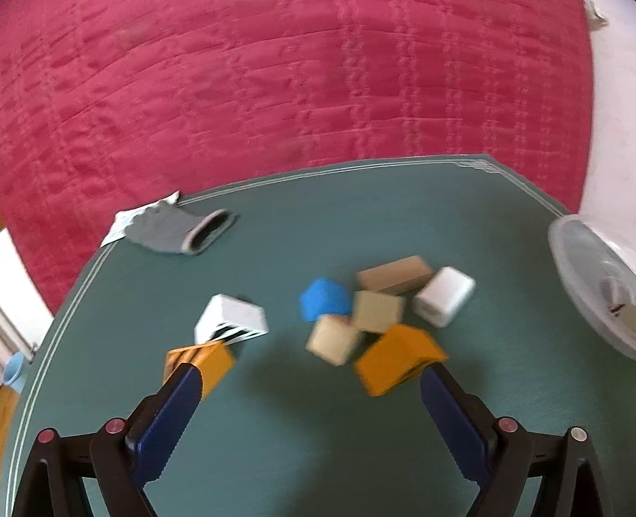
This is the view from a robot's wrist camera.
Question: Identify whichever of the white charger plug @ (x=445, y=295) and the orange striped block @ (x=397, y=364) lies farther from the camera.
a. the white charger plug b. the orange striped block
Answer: a. the white charger plug

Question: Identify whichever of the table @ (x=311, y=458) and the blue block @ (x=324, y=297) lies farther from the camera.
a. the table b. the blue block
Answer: b. the blue block

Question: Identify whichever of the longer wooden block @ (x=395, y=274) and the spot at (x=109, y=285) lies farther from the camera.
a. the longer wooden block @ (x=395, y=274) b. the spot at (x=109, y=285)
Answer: b. the spot at (x=109, y=285)

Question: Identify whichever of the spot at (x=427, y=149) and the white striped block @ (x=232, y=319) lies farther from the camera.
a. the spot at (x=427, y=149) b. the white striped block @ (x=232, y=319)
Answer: a. the spot at (x=427, y=149)

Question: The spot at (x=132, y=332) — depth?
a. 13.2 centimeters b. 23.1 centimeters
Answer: b. 23.1 centimeters

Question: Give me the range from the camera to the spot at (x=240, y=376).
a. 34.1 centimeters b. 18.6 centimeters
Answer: b. 18.6 centimeters

